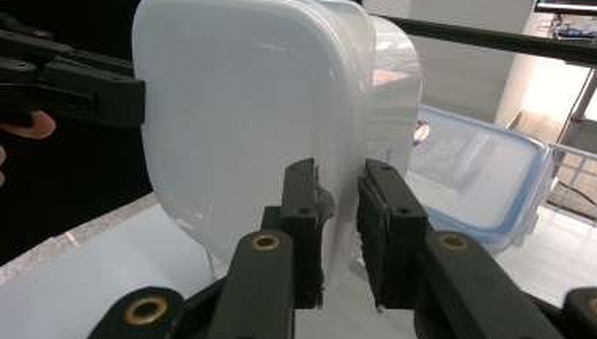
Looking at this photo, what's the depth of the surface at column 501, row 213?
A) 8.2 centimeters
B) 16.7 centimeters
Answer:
B
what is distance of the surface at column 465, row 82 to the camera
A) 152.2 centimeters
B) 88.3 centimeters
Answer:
A
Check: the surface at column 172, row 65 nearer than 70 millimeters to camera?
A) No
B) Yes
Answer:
A
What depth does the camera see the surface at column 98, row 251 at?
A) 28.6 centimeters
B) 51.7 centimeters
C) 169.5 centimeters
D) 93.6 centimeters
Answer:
B
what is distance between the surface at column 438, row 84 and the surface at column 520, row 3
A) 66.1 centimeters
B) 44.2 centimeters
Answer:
B
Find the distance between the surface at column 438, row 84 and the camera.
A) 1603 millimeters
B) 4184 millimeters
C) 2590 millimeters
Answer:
A
